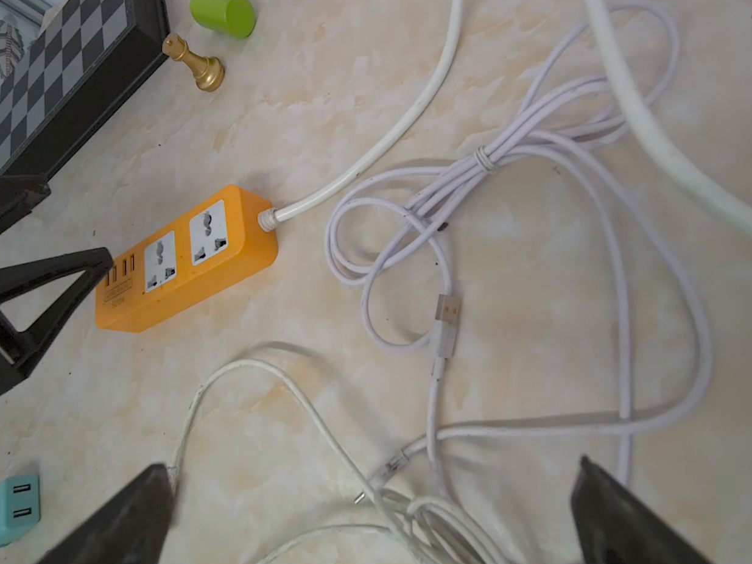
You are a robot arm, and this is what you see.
### From the camera's perspective on the wrist, up or down to point at the green cylinder?
Up.

### How far must I translate sideways so my jaws align with the green cylinder? Use m.
0.122 m to the left.

### Where do I need to move, side to side and up and down, to be pointing at the teal adapter? Use m.
0.299 m to the left and 0.229 m down.

### Compute the distance along the gripper's forward axis from the finger tips to the teal adapter. Use m.
Around 0.151 m.

